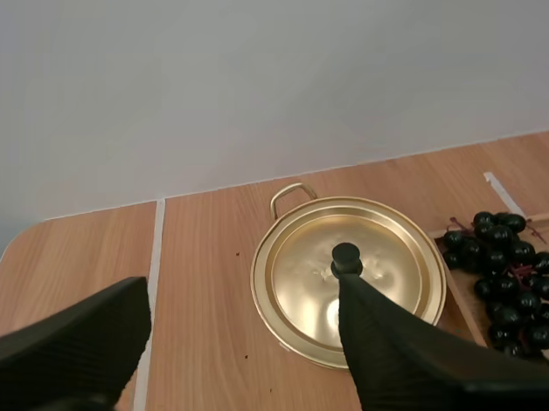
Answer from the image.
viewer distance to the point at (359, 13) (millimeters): 329
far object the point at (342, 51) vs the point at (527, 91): point at (527, 91)
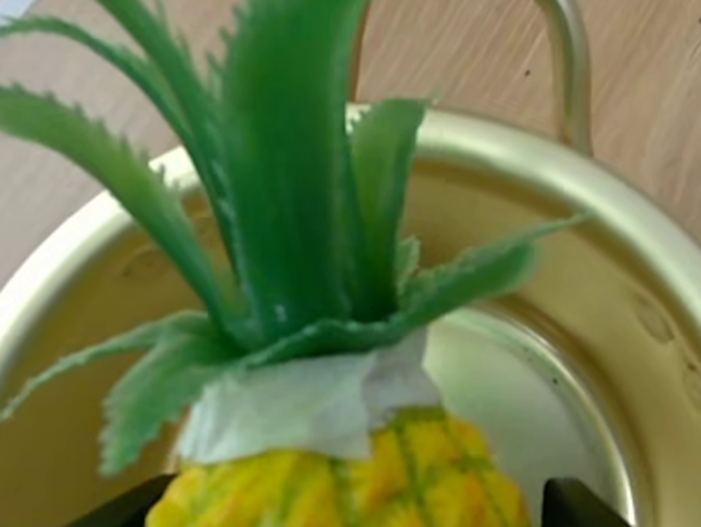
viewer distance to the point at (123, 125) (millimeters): 254
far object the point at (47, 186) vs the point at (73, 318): point at (47, 186)
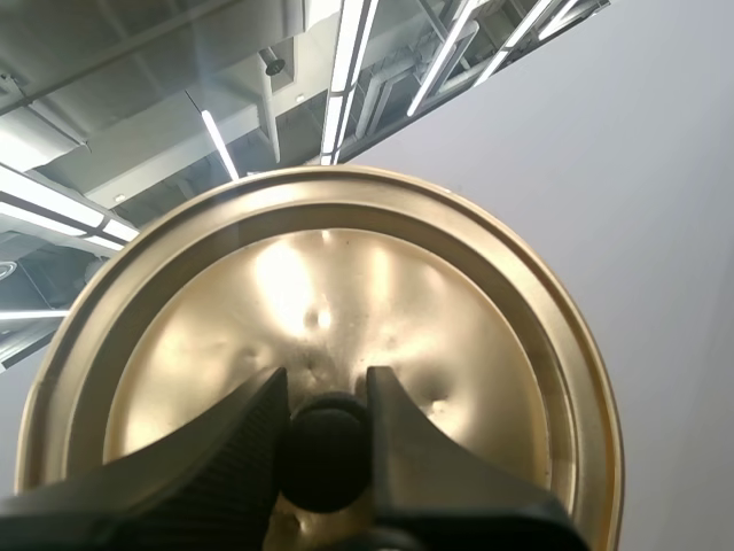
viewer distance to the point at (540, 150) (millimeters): 407
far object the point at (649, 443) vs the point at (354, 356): point at (649, 443)
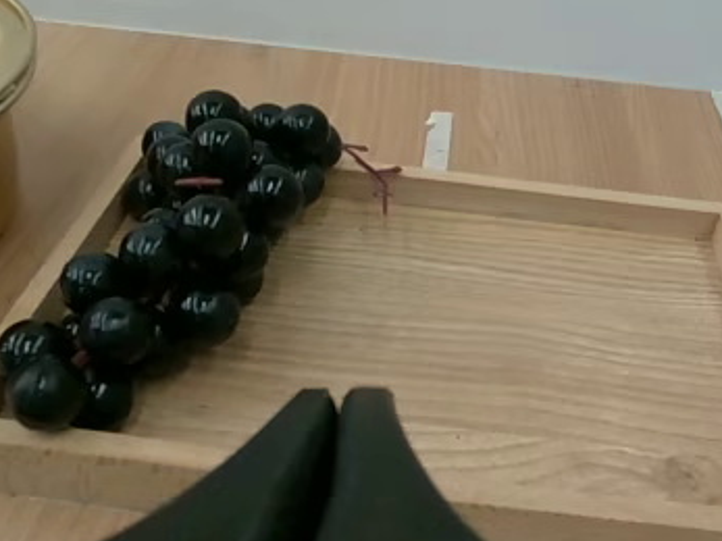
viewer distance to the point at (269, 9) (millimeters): 469
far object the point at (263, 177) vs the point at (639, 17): point at (639, 17)
